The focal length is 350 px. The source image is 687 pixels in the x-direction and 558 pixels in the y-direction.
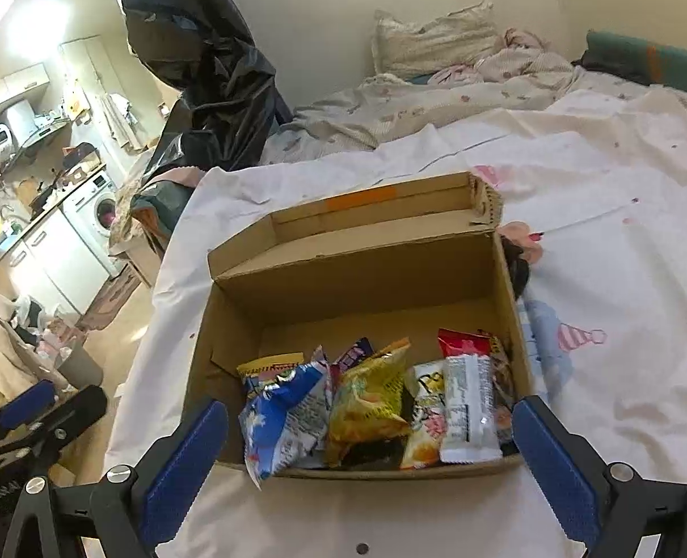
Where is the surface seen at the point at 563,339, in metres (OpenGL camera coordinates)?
(0.214, -0.057, -0.289)

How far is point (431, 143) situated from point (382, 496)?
744 millimetres

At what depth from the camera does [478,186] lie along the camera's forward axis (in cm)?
37.4

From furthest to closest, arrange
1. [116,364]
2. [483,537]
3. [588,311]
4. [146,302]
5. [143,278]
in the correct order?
[146,302] > [116,364] > [143,278] > [588,311] > [483,537]

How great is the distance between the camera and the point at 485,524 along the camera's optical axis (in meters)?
0.203

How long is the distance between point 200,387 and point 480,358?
248mm

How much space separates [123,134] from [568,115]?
10.928 ft

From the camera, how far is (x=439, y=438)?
22.8cm

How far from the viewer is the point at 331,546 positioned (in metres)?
0.230

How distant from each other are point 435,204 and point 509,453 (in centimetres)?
32.3

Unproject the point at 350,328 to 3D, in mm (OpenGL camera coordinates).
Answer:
(8, -54, -381)

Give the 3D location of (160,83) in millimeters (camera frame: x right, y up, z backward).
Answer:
(-2051, 2179, -3049)

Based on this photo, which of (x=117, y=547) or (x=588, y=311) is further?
(x=588, y=311)

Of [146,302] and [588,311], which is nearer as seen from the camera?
[588,311]

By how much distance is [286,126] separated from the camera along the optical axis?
1098 mm

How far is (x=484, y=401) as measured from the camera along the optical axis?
8.86 inches

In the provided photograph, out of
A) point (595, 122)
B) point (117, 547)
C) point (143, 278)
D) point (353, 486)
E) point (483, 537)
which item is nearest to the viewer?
point (117, 547)

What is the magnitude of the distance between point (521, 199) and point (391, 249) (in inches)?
12.29

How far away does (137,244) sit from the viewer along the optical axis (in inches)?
35.83

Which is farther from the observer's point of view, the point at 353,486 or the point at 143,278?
the point at 143,278

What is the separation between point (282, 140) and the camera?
105.6 centimetres

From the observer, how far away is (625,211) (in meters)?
0.348

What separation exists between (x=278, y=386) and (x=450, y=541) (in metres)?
0.180
